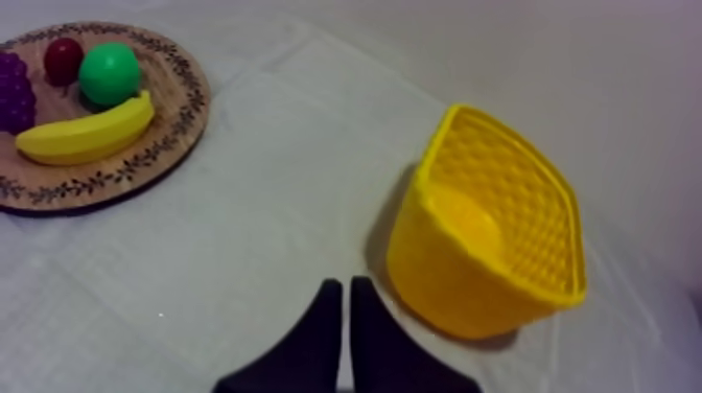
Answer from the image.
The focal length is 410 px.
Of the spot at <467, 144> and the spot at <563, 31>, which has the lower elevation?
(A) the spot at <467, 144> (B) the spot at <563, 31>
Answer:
(A) the spot at <467, 144>
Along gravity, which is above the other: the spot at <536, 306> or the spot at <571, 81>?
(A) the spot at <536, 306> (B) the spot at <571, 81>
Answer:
(B) the spot at <571, 81>
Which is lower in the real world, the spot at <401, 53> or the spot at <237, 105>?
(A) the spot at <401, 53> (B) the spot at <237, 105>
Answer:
(B) the spot at <237, 105>
